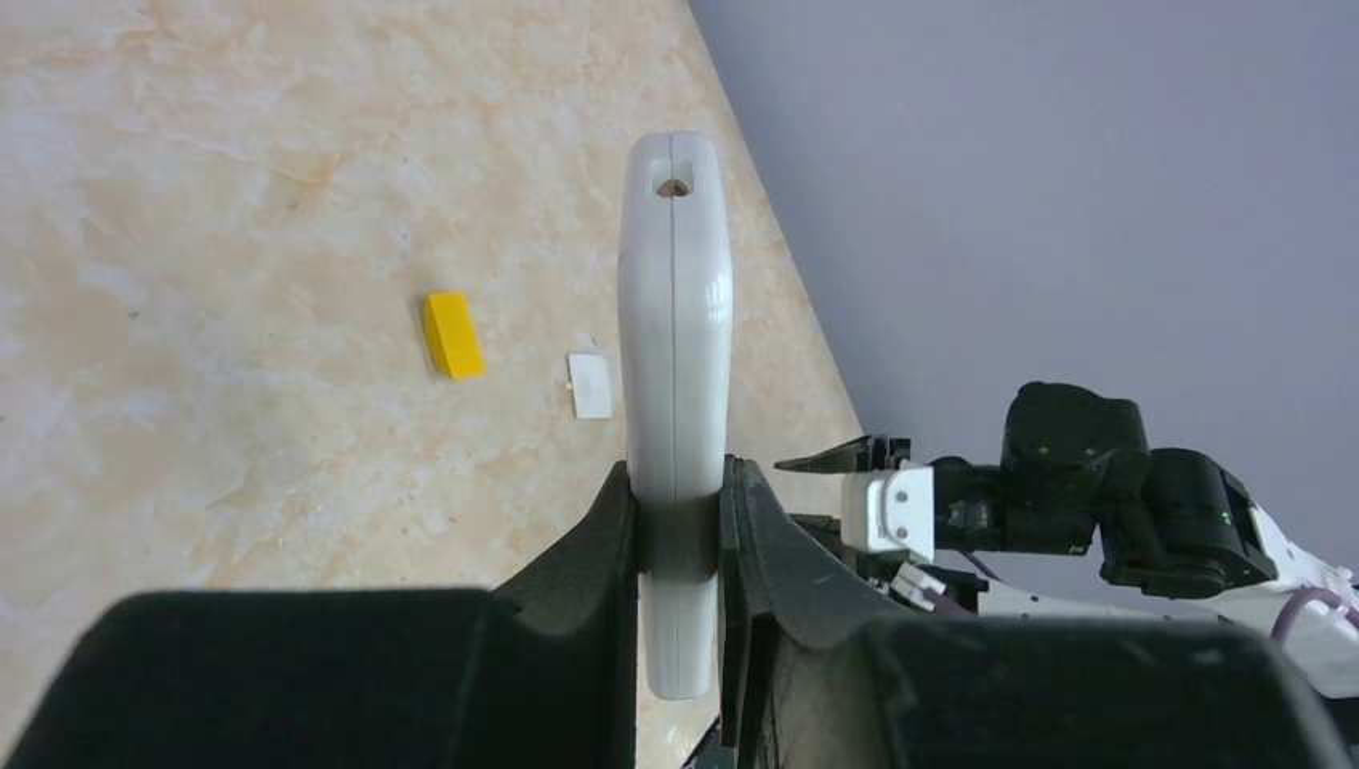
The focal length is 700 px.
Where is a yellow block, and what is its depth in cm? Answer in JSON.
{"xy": [451, 332], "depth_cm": 41.9}
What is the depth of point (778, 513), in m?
0.12
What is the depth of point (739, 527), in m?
0.11
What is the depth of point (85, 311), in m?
0.30
